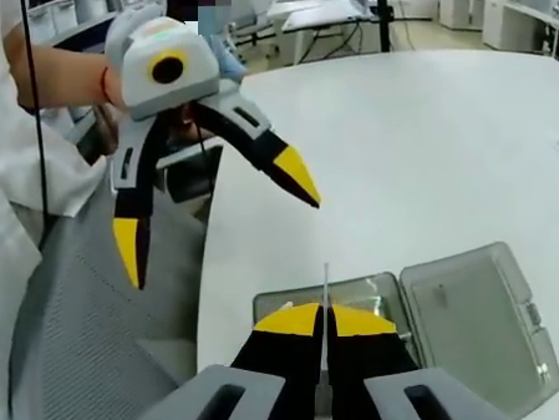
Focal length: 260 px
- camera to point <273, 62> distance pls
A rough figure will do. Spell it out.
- One hundred nine inches
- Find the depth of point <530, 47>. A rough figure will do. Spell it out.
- Seventy-two inches
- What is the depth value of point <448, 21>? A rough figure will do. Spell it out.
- One hundred eleven inches
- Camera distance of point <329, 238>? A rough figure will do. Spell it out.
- Eleven inches
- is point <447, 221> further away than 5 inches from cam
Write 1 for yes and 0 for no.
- 1
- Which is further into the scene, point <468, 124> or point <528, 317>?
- Point <468, 124>
